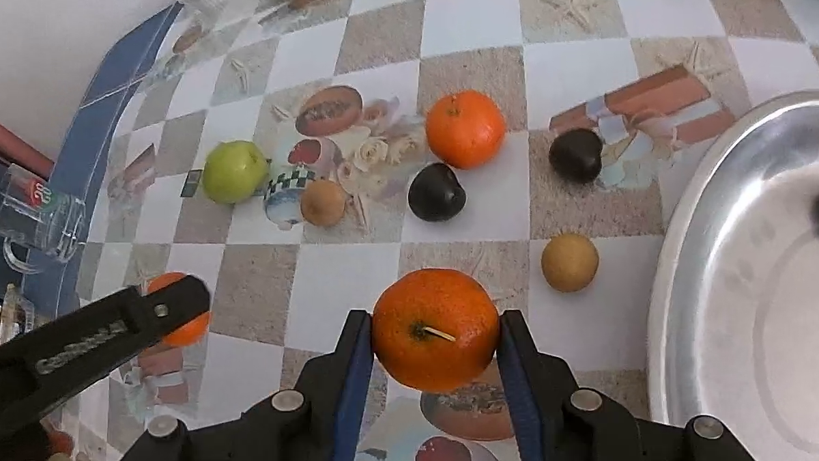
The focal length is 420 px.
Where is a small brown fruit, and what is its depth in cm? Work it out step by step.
Pixel: (324, 199)
Endpoints: (319, 225), (327, 179)
Span in pixels = sqrt((327 - 319)^2 + (225 - 179)^2) = 47 px
True span: about 2.6 cm
Distance from the camera = focal length * true span / span in pixels = 420 * 2.6 / 47 = 23.2 cm
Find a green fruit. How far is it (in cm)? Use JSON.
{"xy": [237, 166], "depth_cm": 24.5}
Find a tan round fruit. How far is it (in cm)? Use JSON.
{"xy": [570, 258], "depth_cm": 16.8}
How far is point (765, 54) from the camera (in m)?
0.182
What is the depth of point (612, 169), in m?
0.196
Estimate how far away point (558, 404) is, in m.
0.074
